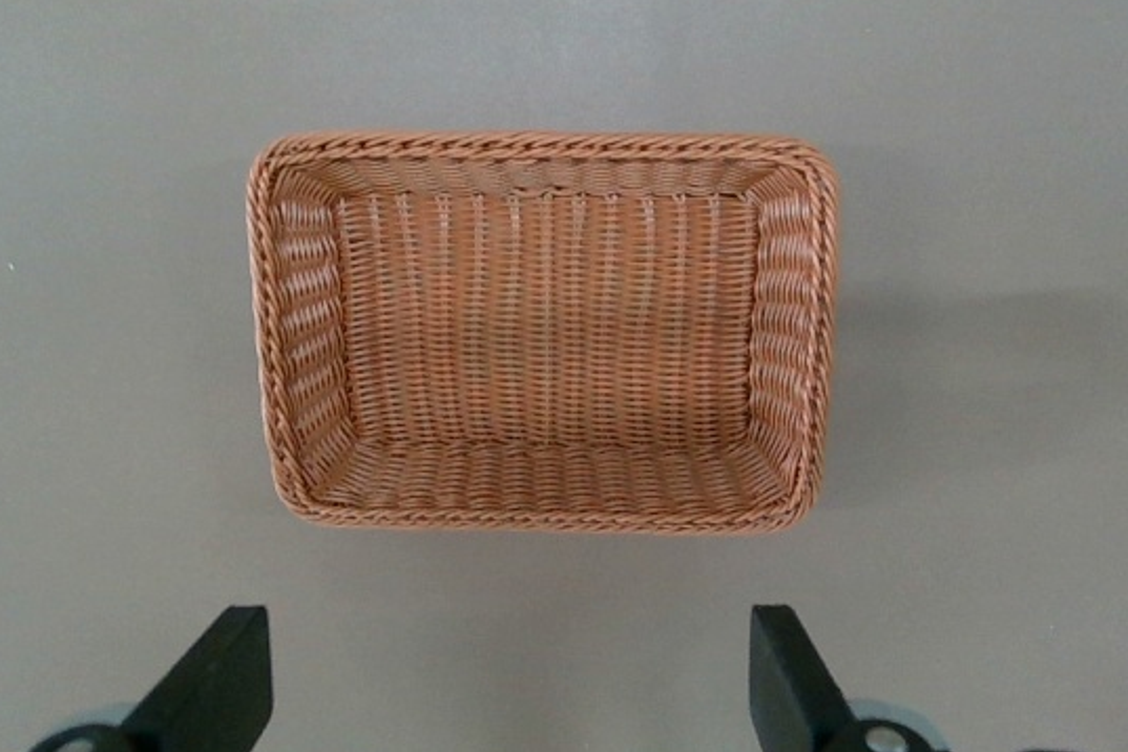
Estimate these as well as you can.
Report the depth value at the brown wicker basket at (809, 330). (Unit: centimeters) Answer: roughly 48.4 centimeters
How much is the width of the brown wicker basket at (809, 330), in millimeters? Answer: roughly 239 millimeters
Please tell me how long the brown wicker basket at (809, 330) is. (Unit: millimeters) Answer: roughly 343 millimeters
